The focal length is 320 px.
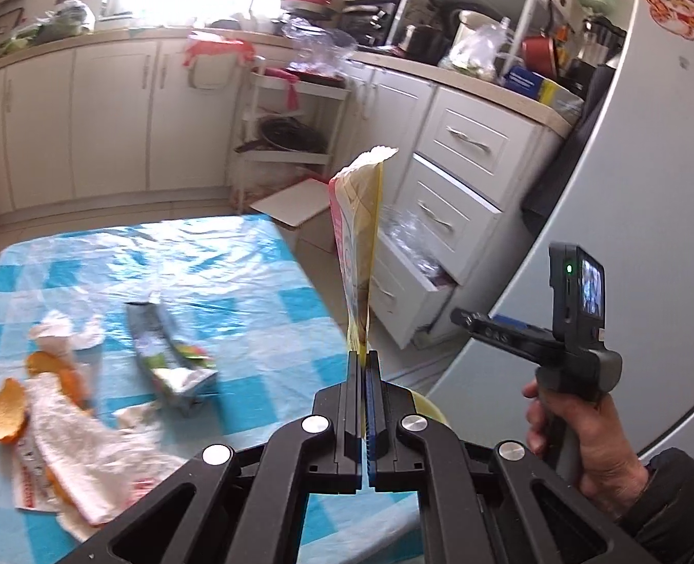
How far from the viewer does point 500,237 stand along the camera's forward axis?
68.6cm

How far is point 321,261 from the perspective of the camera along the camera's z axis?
1.19 m

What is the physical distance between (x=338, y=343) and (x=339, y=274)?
2.660 feet

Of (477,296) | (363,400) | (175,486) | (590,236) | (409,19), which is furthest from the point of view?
(409,19)

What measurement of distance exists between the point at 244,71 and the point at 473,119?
882 millimetres

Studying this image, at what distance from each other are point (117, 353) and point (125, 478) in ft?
0.44

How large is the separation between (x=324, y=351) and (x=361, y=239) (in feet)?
0.81

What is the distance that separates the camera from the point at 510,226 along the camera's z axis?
66.8cm

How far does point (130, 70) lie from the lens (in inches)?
29.97

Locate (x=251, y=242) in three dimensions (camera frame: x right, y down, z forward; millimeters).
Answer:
(-144, -59, 457)

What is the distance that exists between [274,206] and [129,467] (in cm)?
83.0

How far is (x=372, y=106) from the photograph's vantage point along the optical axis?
95.7 centimetres

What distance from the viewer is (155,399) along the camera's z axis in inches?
9.31

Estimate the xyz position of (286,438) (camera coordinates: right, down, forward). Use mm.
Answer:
(-15, 39, 71)

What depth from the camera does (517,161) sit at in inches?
22.43

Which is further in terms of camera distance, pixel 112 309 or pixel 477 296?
pixel 477 296

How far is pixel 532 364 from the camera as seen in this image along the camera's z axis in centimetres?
46.4

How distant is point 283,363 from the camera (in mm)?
314

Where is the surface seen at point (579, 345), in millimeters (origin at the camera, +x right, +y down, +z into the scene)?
(164, 45, 176)

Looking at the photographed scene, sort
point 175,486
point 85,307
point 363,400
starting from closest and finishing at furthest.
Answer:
point 175,486 → point 363,400 → point 85,307

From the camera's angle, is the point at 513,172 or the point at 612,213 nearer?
the point at 612,213

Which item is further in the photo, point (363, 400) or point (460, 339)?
point (460, 339)

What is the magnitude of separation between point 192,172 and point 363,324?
1348 millimetres
